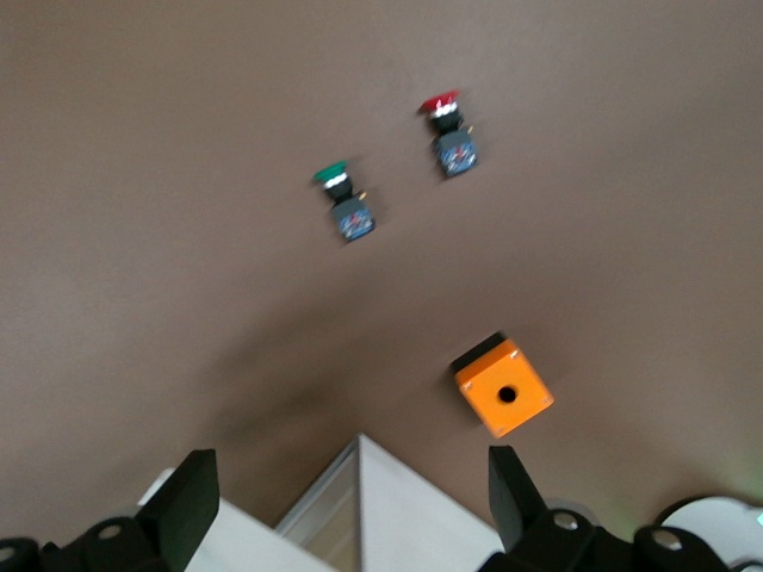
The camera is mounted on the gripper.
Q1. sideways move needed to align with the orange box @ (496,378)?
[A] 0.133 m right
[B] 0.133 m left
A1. A

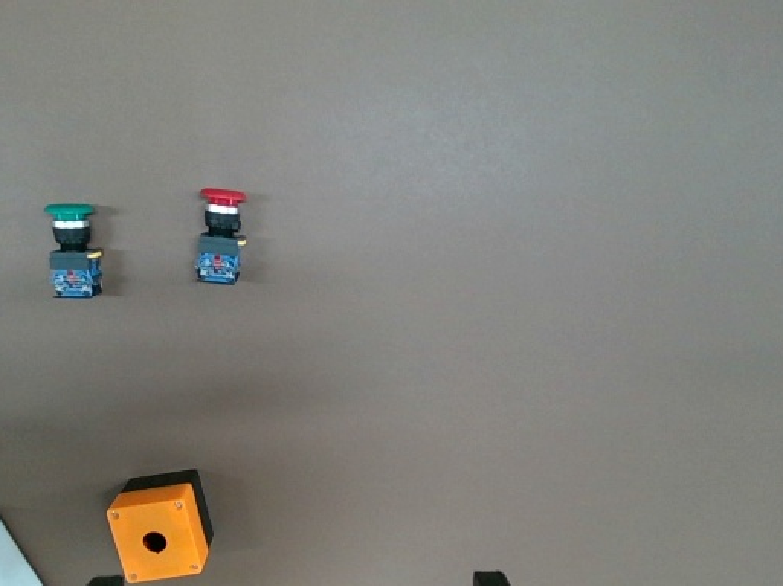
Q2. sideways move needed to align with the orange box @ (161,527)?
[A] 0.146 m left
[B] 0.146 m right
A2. A

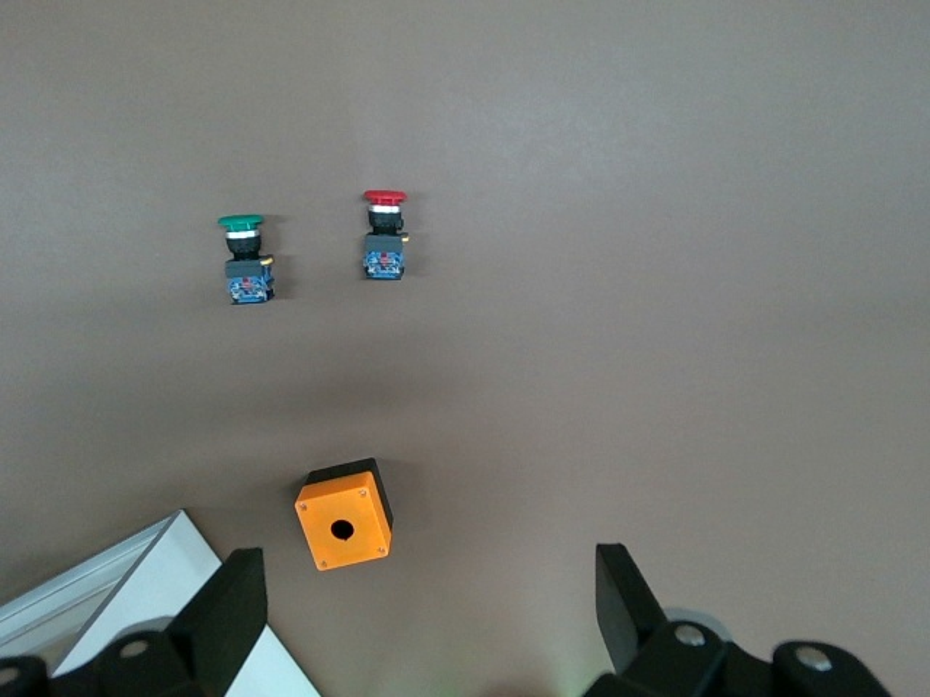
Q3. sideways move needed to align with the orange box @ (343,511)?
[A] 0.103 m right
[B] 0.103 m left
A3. B

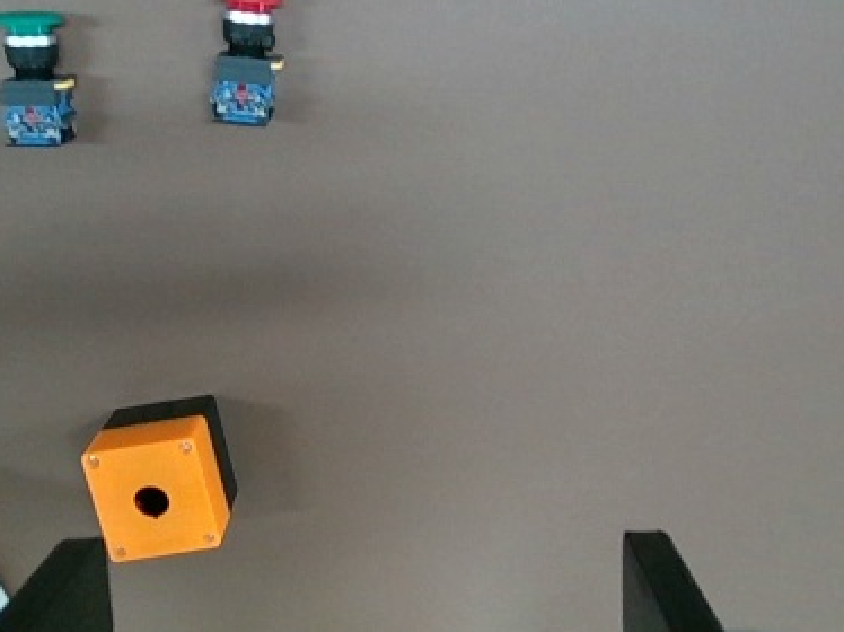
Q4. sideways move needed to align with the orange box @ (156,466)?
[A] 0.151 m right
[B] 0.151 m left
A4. B

